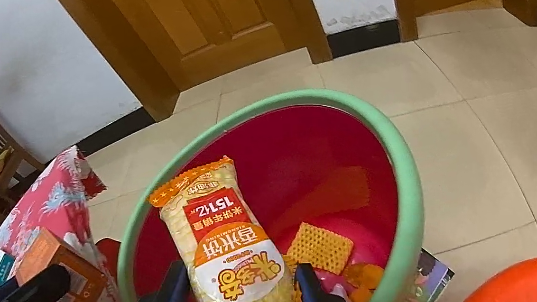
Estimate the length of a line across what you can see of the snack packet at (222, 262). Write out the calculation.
Real size ≈ 3.6 cm
Edges: (189, 275), (274, 244)
Size in pixels = √((274 − 189)² + (275 − 244)²) = 90 px
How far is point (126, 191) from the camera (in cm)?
129.6
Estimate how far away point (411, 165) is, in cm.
14.6
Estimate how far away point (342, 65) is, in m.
1.131
